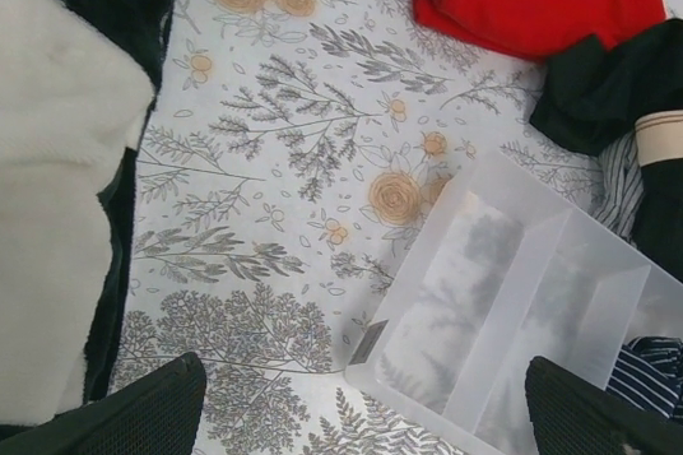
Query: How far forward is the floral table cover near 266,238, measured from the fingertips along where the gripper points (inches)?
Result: Estimated 6.8 inches.
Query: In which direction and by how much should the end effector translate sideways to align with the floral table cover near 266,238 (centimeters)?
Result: Maybe 6.7 centimeters to the left.
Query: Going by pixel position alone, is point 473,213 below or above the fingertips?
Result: In the picture, point 473,213 is above the fingertips.
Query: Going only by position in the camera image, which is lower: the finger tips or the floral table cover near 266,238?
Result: The finger tips are lower in the camera image.
